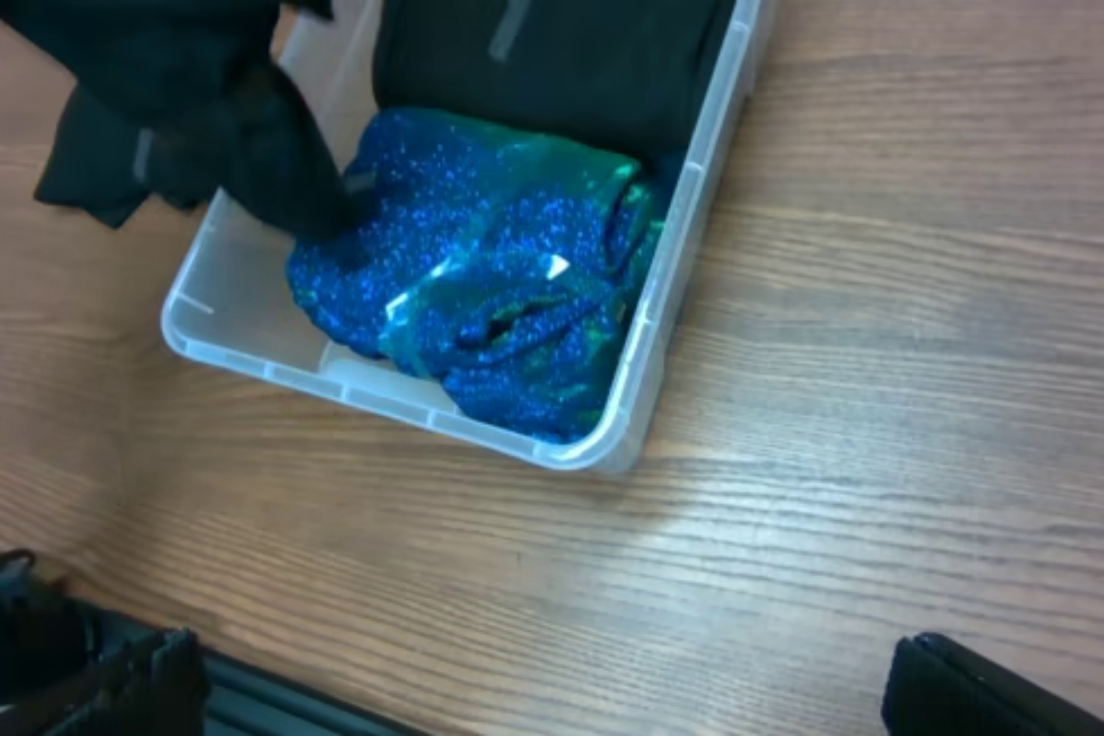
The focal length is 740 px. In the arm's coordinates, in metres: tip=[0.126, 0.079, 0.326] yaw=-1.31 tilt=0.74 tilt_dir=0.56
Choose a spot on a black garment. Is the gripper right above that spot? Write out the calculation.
Black garment: at (579, 68)
Going straight down, the gripper lands at: (708, 625)
Gap right in the image ≈ -0.048 m
Gap up in the image ≈ 0.301 m
Image right, in the arm's axes = (cos(yaw), sin(yaw)) = (cos(-1.31), sin(-1.31)) = (0.258, -0.966)
Image up, in the arm's axes = (-sin(yaw), cos(yaw)) = (0.966, 0.258)
Move = gap right × image right + gap up × image up = -0.048 × (0.258, -0.966) + 0.301 × (0.966, 0.258) = (0.278, 0.124) m
New position = tip + move = (0.126, 0.079) + (0.278, 0.124) = (0.404, 0.203) m
Length of the move = √(0.278² + 0.124²) = 0.304 m
Lined up (within 0.02 m)? 0.304 ≥ 0.02, so no
